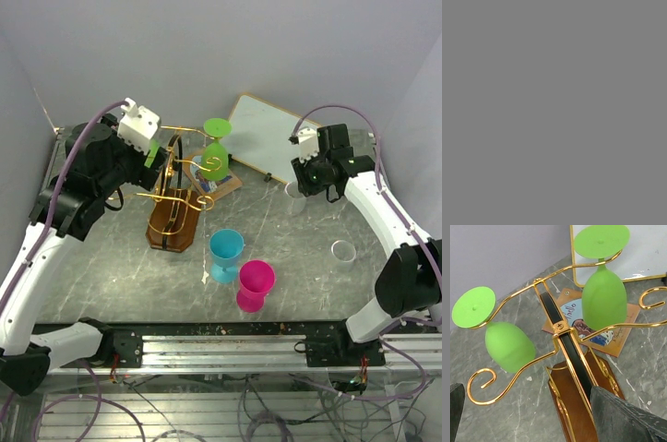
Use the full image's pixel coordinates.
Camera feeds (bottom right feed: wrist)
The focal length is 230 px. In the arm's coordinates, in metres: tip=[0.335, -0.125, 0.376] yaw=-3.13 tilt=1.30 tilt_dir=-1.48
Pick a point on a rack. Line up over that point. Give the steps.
Rack: pixel (574, 356)
Where the gripper would land: (585, 440)
Error right in the picture ≈ 0.021 m (measured parallel to the ground, though from here the point appears left of the landing spot)
Error up in the picture ≈ 0.055 m
Picture right, in the arm's axes = (cos(yaw), sin(yaw)) = (cos(-3.13), sin(-3.13)) = (-1.000, -0.012)
Picture up, in the arm's axes = (-sin(yaw), cos(yaw)) = (0.012, -1.000)
Move = error right · picture right + error up · picture up = 0.021 · (-1.000, -0.012) + 0.055 · (0.012, -1.000) = (-0.020, -0.055) m
New position = tip + move = (0.335, -0.125) + (-0.020, -0.055) = (0.315, -0.180) m
Length of the move = √((-0.020)² + (-0.055)²) = 0.059 m
Lined up already (within 0.02 m)? 0.059 ≥ 0.02, so no
